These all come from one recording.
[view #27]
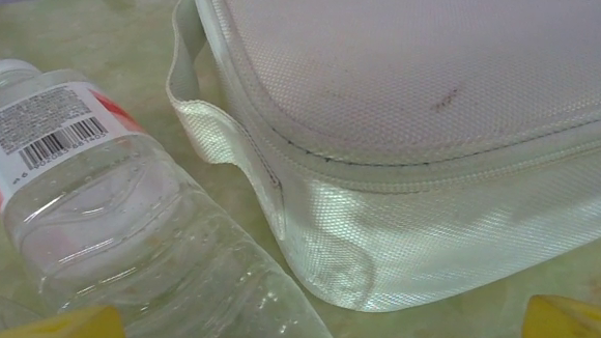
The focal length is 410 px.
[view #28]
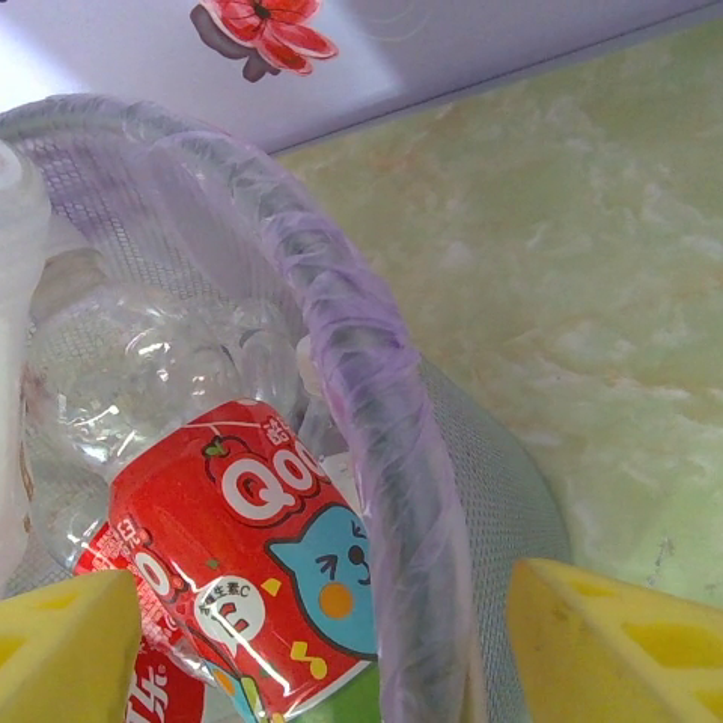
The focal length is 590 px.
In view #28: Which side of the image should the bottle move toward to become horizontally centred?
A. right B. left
A
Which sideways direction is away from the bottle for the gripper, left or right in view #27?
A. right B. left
A
